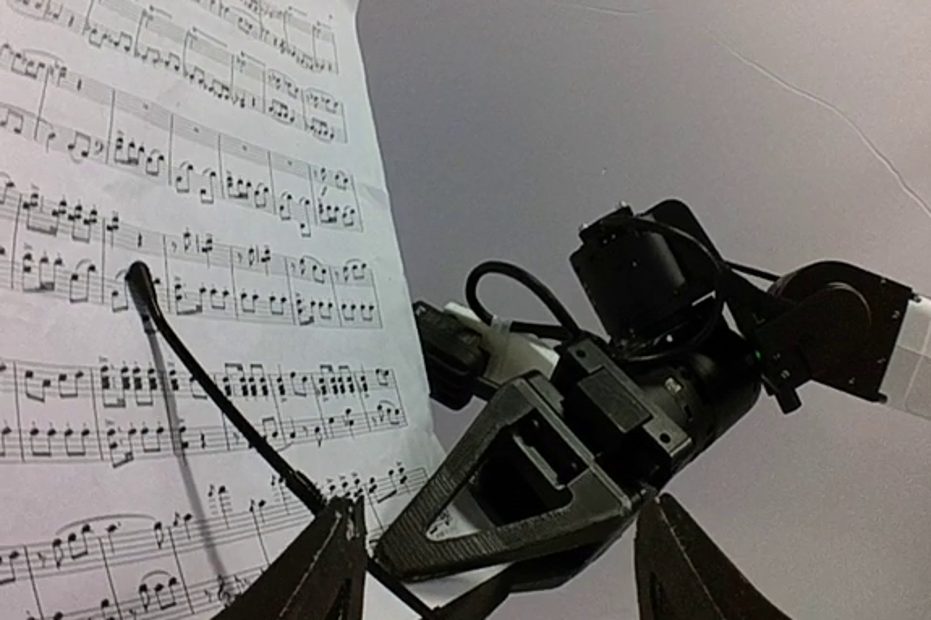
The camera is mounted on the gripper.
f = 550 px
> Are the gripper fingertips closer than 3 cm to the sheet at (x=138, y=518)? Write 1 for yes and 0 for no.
0
